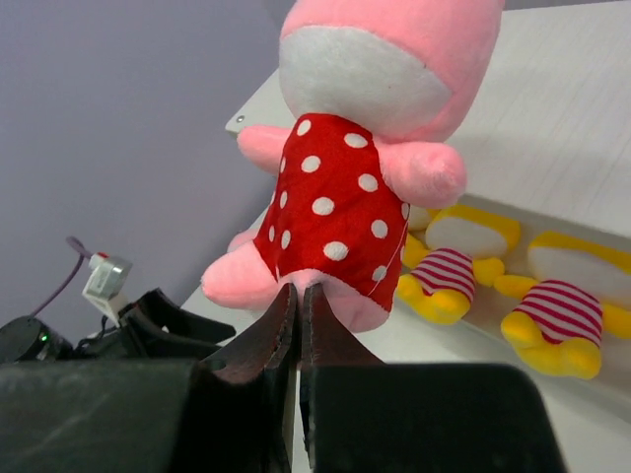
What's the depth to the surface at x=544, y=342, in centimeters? 38.5
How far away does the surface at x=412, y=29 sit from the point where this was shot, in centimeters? 12.5
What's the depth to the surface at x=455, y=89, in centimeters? 13.8
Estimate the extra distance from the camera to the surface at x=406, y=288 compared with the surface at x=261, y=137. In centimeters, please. 29.6
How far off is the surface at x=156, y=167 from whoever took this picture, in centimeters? 77.3
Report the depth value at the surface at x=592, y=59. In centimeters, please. 26.3
